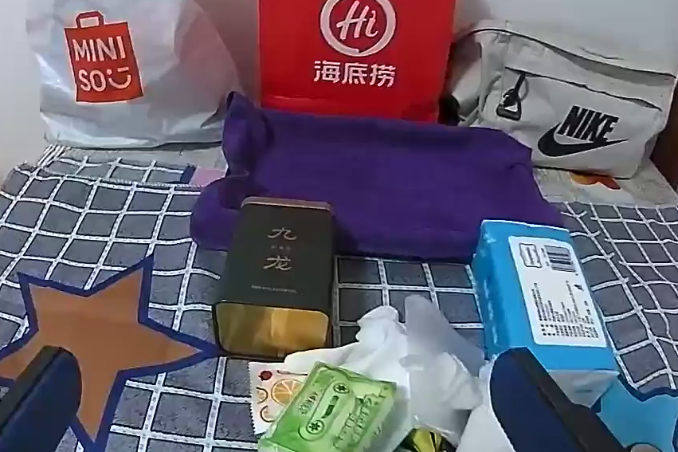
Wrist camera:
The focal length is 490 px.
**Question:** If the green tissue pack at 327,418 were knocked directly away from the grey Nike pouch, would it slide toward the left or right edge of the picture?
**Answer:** left

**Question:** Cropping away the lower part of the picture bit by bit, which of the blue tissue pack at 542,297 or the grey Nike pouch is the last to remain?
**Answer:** the grey Nike pouch

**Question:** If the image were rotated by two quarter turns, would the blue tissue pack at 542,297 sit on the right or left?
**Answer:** left

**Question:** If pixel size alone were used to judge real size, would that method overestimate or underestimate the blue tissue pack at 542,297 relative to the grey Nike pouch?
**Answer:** overestimate

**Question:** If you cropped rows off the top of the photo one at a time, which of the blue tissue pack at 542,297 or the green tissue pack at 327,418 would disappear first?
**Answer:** the blue tissue pack

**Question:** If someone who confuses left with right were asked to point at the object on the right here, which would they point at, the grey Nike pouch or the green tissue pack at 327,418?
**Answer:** the green tissue pack

